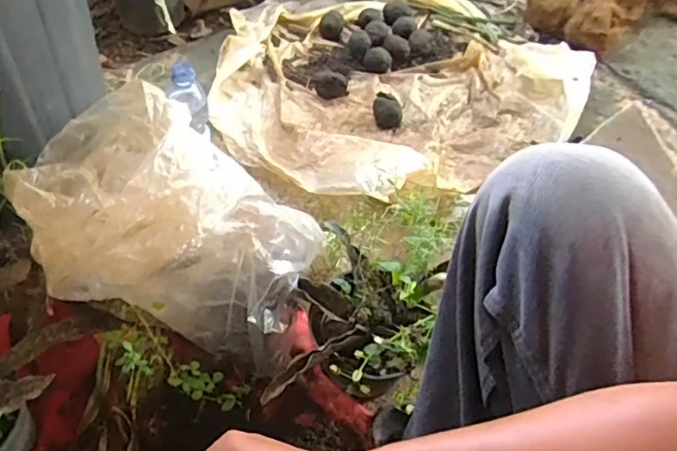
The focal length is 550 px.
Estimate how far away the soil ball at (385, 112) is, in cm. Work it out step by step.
Endpoints: (383, 95), (383, 130)
Physical size: about 6.3 cm
Size in pixels = 130 - 95 = 35 px
Depth = focal length * physical size / size in pixels = 550 * 6.3 / 35 = 99.0 cm
